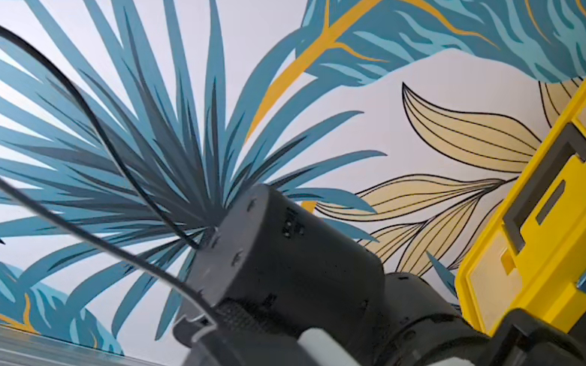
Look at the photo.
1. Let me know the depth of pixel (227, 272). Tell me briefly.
The depth is 19.7 centimeters.
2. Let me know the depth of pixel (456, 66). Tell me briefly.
The depth is 53.7 centimeters.
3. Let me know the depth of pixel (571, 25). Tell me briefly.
The depth is 50.5 centimeters.
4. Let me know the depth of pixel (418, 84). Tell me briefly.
The depth is 55.0 centimeters.
